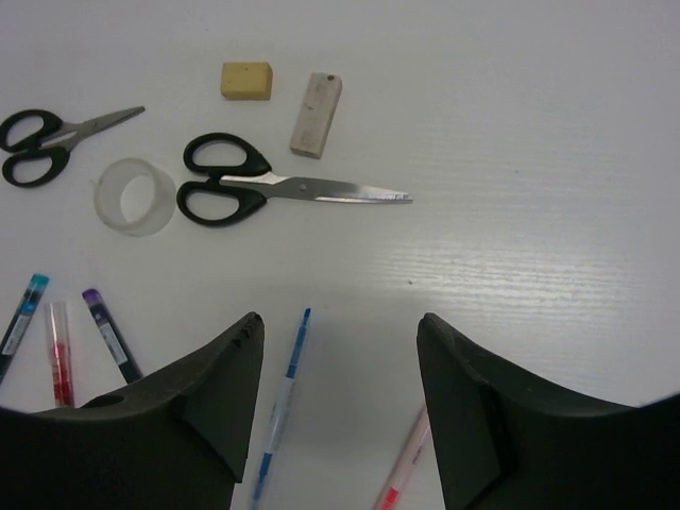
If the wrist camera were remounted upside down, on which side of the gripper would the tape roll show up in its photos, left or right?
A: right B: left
A
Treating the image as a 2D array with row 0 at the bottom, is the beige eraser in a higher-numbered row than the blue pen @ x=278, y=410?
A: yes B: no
A
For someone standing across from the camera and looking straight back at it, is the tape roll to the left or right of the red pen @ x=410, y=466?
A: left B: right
B
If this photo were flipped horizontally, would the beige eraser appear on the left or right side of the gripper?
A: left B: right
B
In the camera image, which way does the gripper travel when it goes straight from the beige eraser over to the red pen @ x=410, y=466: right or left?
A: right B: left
A
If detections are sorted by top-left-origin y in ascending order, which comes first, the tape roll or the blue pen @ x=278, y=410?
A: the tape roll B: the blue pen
A
